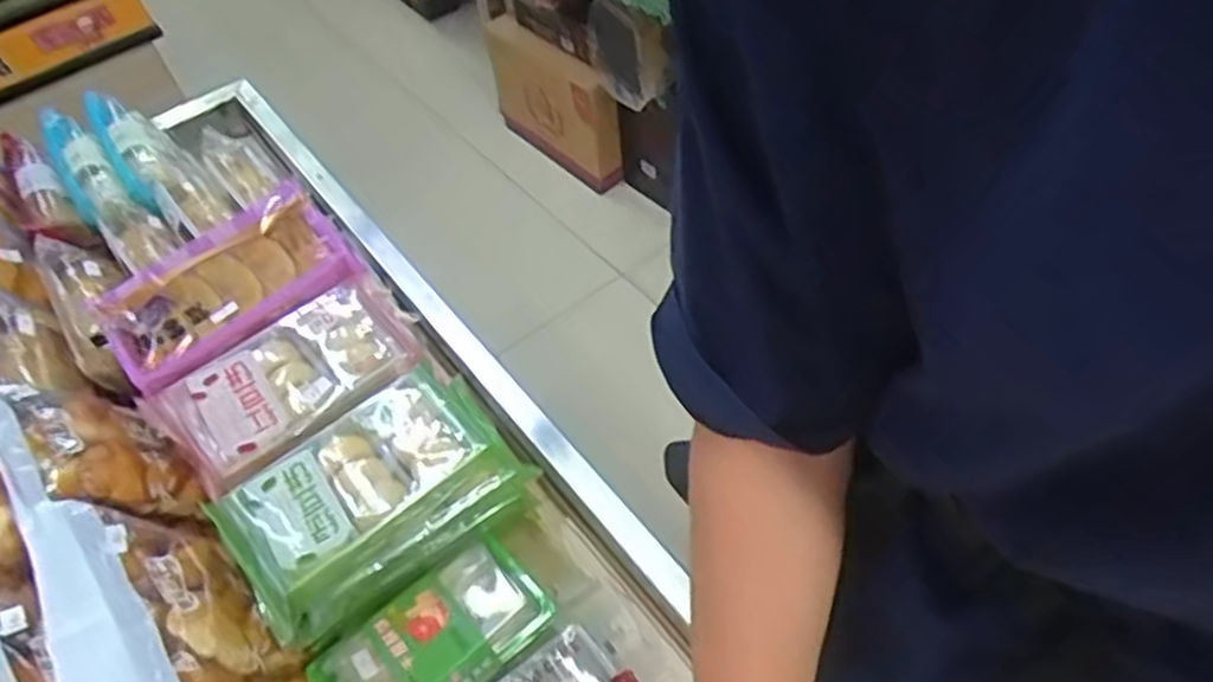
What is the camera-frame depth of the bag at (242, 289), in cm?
66.1
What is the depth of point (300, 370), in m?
0.610
